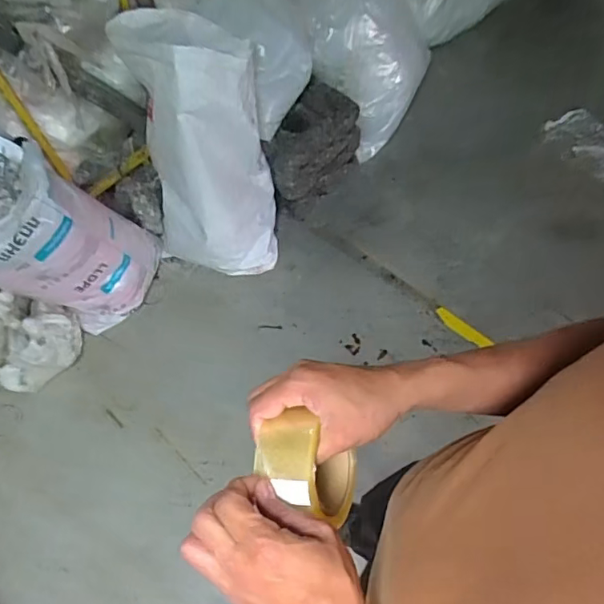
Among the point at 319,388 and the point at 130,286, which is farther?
the point at 130,286

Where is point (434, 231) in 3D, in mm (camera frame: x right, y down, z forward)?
(471, -231, 1903)

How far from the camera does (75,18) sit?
145.8cm

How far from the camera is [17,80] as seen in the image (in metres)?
1.476

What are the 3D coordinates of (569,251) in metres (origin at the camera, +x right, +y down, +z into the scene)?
(0.938, -0.162, 1.855)

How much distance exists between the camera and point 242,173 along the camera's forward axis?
5.354ft

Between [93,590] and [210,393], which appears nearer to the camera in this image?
[93,590]

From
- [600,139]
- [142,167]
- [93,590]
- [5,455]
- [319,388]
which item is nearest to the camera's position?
[319,388]

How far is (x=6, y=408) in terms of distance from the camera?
1641 mm

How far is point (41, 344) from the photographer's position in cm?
154.5

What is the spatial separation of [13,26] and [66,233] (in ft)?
1.506

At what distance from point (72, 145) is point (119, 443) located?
900 millimetres

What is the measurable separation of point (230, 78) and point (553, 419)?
1240 mm

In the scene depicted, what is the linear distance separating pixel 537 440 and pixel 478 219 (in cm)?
171.3

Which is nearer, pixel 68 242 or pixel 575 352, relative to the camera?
pixel 575 352

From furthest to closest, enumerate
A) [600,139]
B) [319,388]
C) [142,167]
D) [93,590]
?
[600,139], [142,167], [93,590], [319,388]

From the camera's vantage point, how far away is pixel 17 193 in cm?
129.1

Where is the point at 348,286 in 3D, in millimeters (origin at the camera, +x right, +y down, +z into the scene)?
(158, -39, 1790)

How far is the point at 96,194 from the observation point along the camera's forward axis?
176.5cm

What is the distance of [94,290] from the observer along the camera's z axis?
160.7 centimetres

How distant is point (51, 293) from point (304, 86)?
3.107ft

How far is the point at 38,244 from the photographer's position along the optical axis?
1388mm

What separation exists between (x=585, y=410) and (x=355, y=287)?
1.509 m
